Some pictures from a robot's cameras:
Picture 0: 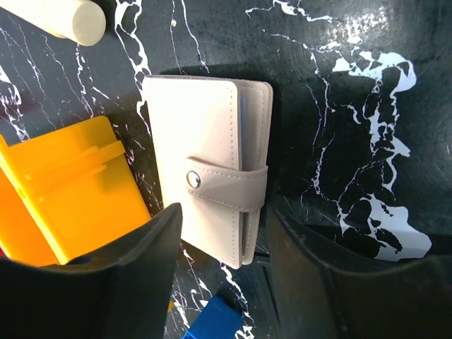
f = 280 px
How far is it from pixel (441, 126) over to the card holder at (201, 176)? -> 107 millimetres.
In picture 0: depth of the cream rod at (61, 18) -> 154 millimetres.
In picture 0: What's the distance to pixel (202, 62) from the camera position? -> 150 millimetres.
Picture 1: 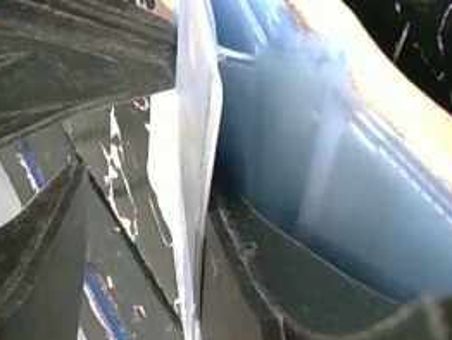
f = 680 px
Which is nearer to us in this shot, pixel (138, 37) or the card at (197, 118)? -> The card at (197, 118).
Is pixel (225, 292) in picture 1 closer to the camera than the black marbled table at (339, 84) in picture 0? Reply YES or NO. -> YES.
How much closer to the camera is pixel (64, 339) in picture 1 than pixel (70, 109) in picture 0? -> 128 millimetres.
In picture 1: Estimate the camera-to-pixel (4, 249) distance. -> 93 millimetres.
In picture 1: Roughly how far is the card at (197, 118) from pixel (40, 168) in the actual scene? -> 263 millimetres.
